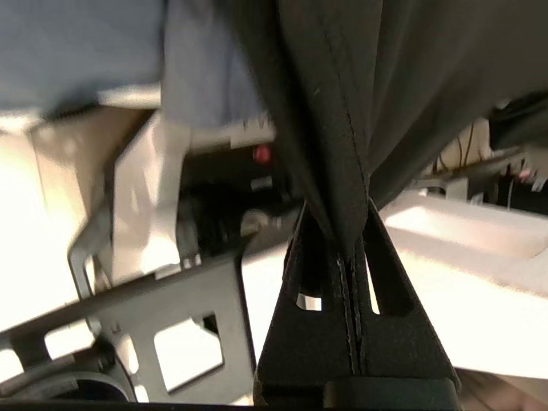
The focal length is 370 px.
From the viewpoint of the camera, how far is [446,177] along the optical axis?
1.565 ft

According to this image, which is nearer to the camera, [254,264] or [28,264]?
[254,264]

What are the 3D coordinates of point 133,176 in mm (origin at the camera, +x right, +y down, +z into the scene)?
(-184, -38, 509)

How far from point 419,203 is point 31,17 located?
0.362 meters

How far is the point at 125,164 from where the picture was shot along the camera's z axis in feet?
1.651

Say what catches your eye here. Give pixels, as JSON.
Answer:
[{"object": "garment", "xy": [337, 115]}]

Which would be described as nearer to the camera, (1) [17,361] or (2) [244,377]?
(1) [17,361]

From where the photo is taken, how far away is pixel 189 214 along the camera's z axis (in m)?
0.588

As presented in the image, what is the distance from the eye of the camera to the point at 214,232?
2.085 ft

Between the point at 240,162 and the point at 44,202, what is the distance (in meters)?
0.344

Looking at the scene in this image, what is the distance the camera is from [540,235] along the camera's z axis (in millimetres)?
292

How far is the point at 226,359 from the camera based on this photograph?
34.3 cm

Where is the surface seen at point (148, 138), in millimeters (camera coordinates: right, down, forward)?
(-164, -87, 505)

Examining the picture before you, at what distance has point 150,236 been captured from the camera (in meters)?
0.538

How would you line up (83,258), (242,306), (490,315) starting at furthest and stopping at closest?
1. (83,258)
2. (242,306)
3. (490,315)

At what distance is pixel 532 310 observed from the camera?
8.70 inches

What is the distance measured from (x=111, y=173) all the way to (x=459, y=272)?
44.0 cm

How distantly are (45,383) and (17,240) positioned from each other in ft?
1.607
